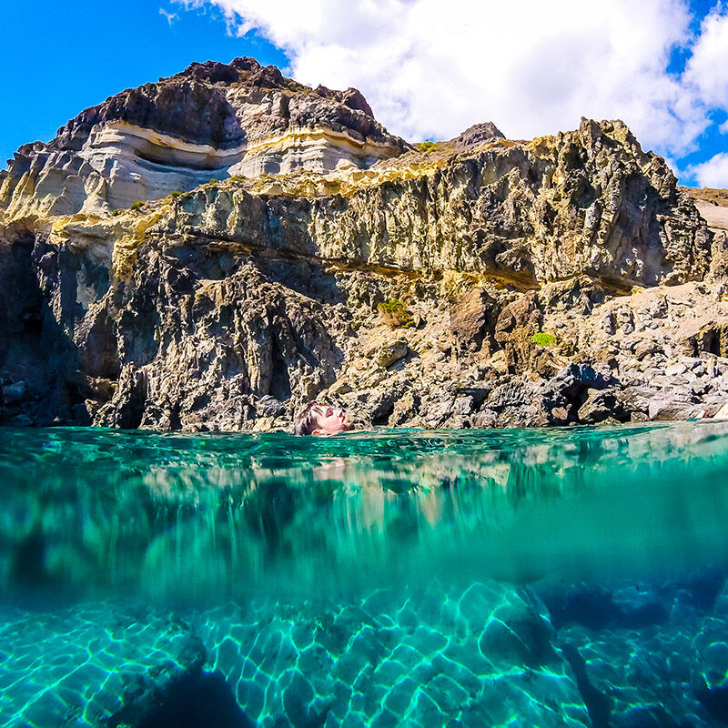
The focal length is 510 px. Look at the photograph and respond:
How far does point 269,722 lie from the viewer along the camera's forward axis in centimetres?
578

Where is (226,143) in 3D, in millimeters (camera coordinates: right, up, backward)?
(-13902, 22253, -51406)

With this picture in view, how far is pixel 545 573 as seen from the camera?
31.0 ft

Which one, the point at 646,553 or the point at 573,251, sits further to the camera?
the point at 573,251

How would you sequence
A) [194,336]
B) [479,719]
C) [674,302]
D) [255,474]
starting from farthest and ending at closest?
[194,336], [674,302], [255,474], [479,719]

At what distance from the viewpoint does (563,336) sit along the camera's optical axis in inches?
1005

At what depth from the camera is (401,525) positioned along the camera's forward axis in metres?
11.3

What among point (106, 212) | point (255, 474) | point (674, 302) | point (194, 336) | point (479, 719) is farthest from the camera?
point (106, 212)

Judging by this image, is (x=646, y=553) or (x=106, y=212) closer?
(x=646, y=553)

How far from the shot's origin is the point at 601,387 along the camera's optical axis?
19.8m

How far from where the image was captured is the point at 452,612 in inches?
295

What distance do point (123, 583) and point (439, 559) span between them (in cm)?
591

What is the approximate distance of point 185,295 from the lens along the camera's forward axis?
1273 inches

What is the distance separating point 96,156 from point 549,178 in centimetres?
3799

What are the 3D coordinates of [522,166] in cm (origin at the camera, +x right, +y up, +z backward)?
(975, 1215, -3130)

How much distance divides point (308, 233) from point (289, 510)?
25079 mm

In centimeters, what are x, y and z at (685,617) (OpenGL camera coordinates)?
(469, -370, -744)

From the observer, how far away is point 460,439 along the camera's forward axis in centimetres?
1672

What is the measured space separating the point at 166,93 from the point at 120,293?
2766cm

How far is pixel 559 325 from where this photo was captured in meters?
26.2

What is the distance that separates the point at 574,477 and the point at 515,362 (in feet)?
36.4

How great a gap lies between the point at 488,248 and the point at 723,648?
1031 inches
